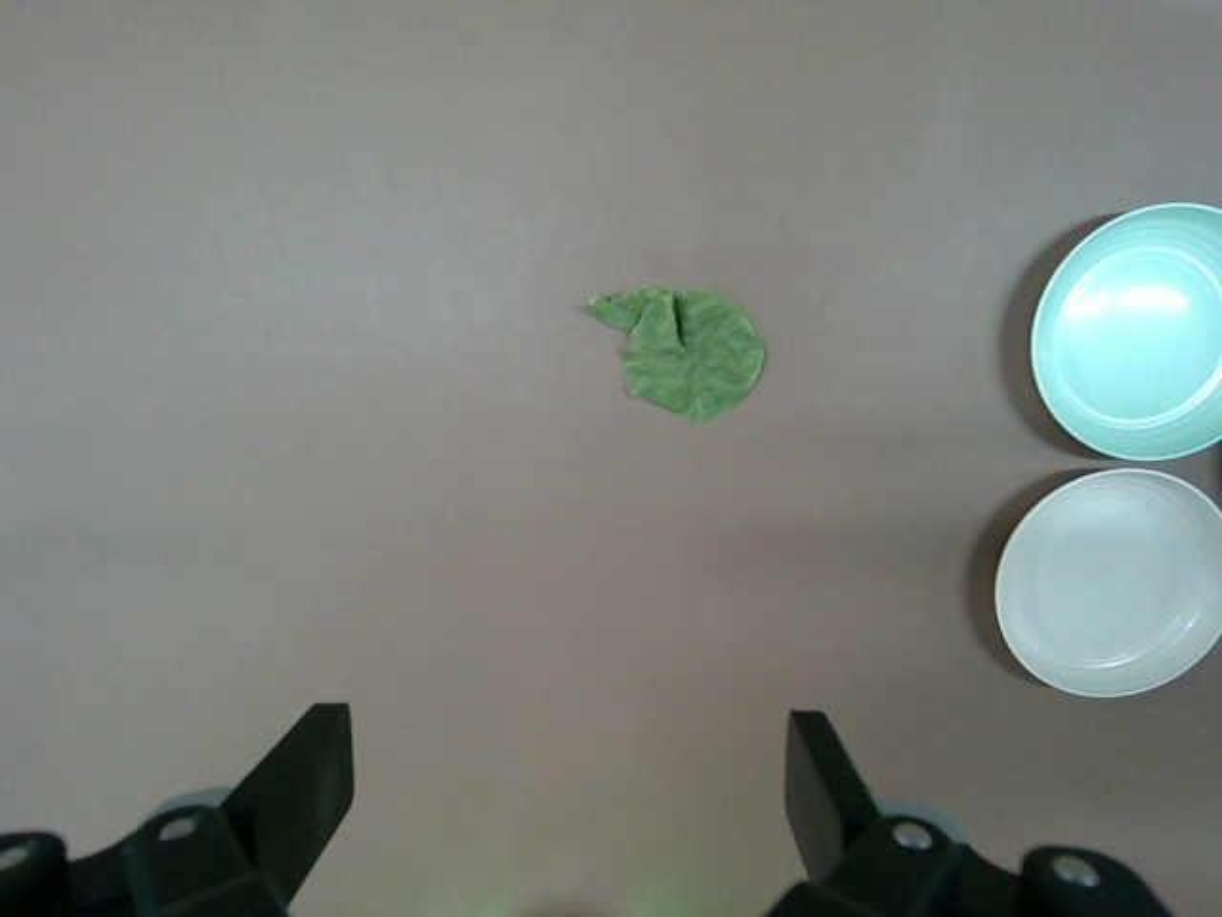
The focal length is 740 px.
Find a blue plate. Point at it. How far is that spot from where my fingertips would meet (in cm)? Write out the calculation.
Where the fingertips would meet: pixel (570, 746), depth ≈ 16.4 cm
Blue plate: pixel (1127, 335), depth ≈ 58.8 cm
Ahead = object depth - fingertip depth = 58.8 - 16.4 = 42.4 cm
Right of the fingertips ≈ 42.0 cm
Down from the fingertips ≈ -16.8 cm
Straight-line distance = √(ahead² + right² + down²) = √(42.4² + 42.0² + (-16.8)²) = 62.0 cm
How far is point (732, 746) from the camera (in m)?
0.665
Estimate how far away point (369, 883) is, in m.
0.699
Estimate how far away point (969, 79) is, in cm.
56.9
